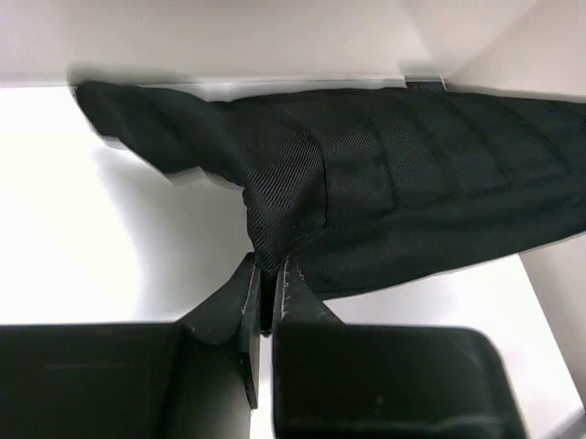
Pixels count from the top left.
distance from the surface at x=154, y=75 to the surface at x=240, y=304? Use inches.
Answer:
17.8 inches
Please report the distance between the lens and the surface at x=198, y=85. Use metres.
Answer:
0.503 metres
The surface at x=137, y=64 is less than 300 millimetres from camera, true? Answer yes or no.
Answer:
no
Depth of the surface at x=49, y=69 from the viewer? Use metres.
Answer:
0.398 metres
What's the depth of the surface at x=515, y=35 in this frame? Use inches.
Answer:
23.4 inches
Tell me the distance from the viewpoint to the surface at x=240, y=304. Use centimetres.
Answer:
9.2 centimetres
